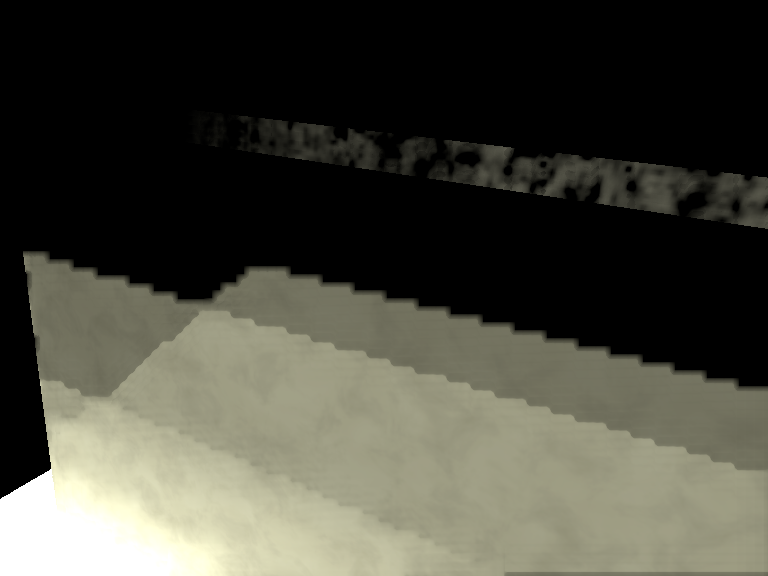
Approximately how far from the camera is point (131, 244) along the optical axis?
1.521m

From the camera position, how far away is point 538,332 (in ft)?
3.502

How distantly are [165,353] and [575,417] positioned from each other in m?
1.462

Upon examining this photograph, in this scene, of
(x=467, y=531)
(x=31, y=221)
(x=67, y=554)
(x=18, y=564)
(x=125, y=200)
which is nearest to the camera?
(x=467, y=531)

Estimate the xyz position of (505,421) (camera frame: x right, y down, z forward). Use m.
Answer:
(0.346, 0.380, 1.158)

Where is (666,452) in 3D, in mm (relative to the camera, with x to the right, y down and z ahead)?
(712, 414, 1024)

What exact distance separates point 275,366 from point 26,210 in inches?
50.83

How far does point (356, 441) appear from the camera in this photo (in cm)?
136.3

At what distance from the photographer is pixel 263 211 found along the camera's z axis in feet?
4.204

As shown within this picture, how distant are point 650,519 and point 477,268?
0.807m

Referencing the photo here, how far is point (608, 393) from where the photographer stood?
104.1 cm

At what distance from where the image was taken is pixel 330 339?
1304mm

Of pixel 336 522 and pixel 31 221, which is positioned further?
pixel 31 221

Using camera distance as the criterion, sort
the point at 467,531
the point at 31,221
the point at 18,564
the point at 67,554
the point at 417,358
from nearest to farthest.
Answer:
the point at 417,358 → the point at 467,531 → the point at 31,221 → the point at 67,554 → the point at 18,564

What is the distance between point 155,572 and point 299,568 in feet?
2.986

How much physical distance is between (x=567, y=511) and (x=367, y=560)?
0.749 m

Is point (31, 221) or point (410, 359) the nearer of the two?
point (410, 359)

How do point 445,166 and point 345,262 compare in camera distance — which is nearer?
point 445,166

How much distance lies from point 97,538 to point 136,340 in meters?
1.277

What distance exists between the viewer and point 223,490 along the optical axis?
5.455 ft

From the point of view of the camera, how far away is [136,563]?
2.027 meters

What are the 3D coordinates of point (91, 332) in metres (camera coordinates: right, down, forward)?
(-1.243, 0.189, 1.727)

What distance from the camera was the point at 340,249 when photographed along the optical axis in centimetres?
121.6
